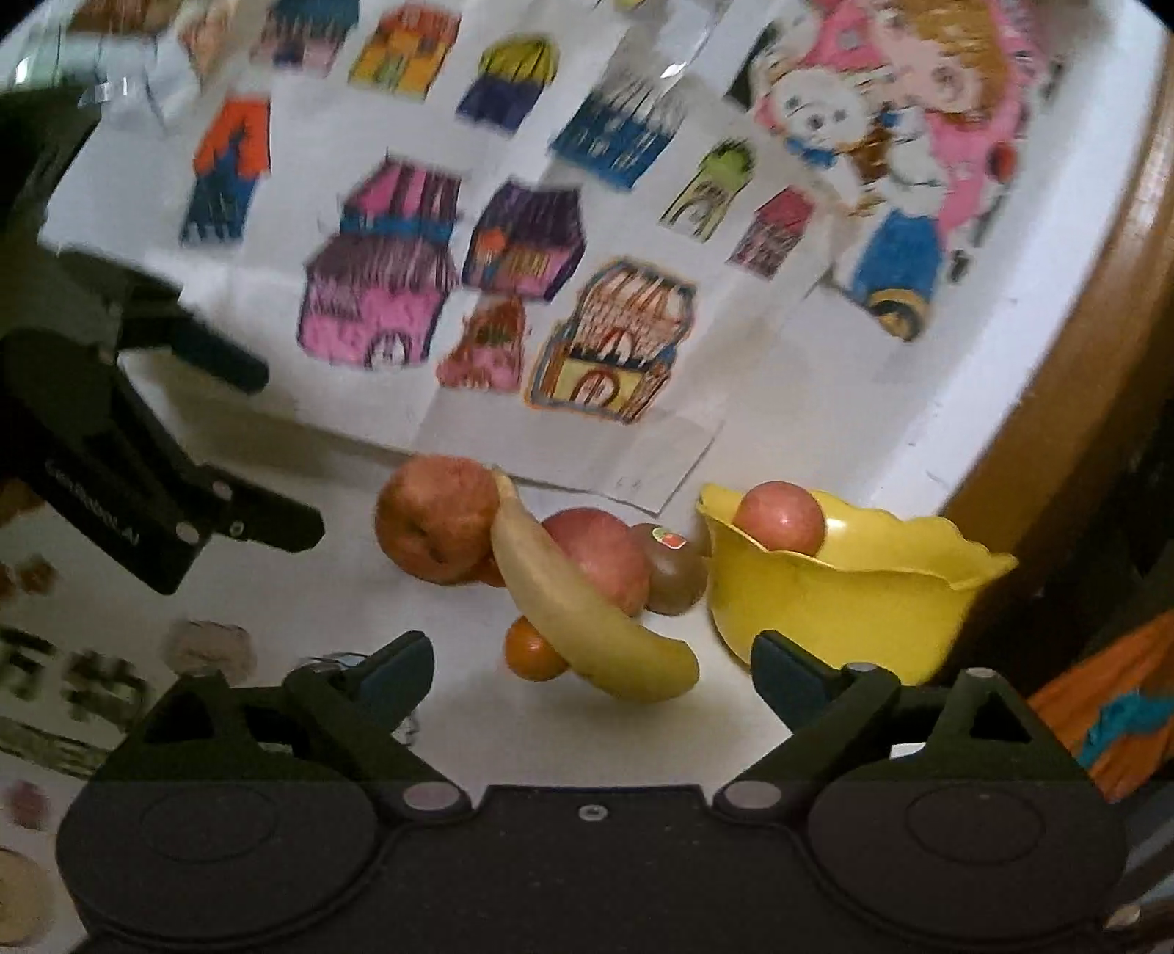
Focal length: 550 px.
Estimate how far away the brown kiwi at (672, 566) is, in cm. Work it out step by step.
True size ~ 5.6 cm
Edge pixels: (664, 528), (683, 612)
Apparent size = sqrt((683 - 664)**2 + (612 - 528)**2) = 86 px
Distance = focal length * true size / apparent size = 550 * 5.6 / 86 = 35.8 cm
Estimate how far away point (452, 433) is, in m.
0.308
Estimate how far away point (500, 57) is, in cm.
18.7
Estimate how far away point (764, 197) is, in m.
0.271
